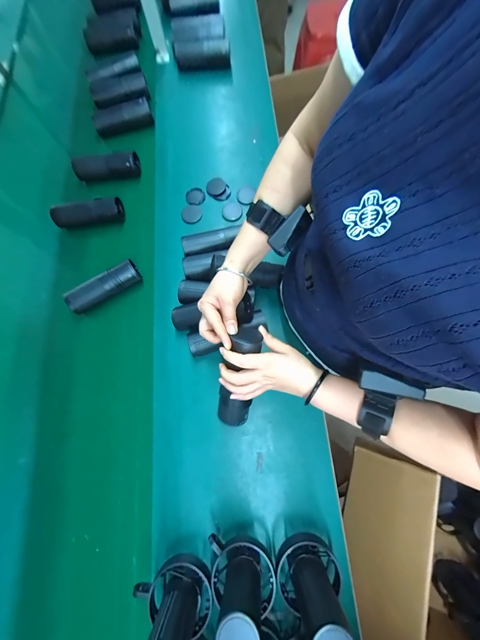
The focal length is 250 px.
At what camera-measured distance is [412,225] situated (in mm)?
167

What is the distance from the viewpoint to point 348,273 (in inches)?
7.80

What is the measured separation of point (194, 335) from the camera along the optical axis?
0.500 meters

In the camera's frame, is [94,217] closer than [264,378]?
No

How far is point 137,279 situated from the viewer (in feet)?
1.901

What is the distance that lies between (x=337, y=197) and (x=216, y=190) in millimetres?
532

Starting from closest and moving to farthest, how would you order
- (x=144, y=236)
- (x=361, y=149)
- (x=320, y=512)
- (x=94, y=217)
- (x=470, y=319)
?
(x=470, y=319) < (x=361, y=149) < (x=320, y=512) < (x=94, y=217) < (x=144, y=236)

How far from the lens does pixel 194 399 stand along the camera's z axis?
1.753 feet

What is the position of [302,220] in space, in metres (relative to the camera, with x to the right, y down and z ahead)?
(0.088, -0.140, 0.350)

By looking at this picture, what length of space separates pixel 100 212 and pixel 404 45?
0.665 m

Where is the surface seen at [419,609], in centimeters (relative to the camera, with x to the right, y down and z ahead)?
(27.1, 43.6, 37.4)

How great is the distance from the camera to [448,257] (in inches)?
5.91

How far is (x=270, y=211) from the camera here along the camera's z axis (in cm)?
36.1

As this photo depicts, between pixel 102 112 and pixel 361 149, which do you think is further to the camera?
pixel 102 112

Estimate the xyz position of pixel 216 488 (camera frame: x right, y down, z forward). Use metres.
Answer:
(-0.045, 0.329, 0.484)

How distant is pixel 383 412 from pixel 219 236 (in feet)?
1.502

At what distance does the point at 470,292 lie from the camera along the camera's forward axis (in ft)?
0.461

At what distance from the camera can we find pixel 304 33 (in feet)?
4.897

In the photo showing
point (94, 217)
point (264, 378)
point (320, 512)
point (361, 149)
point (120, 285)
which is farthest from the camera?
point (94, 217)

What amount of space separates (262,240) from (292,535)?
50.4 centimetres

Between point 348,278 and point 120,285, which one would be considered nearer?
point 348,278

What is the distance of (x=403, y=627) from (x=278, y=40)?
1.986 meters

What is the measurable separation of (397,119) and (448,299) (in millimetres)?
124
